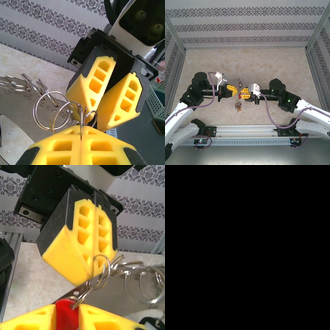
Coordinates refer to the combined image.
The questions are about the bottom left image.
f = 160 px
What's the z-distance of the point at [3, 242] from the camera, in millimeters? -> 367mm
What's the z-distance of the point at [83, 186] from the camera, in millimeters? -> 136mm
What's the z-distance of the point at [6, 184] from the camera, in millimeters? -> 569mm
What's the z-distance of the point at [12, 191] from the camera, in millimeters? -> 586mm
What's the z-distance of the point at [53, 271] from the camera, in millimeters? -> 542mm
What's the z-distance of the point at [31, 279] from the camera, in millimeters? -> 488mm
